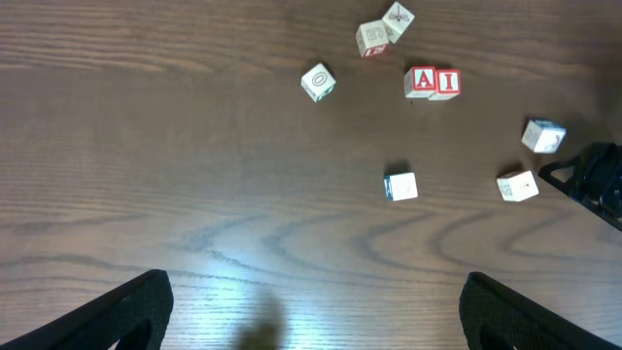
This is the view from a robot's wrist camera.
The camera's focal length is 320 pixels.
- the cube seen at column 372, row 39 width estimate: 34 mm
- measured distance the cube seen at column 372, row 39 to the block seen at column 542, row 136: 246 mm
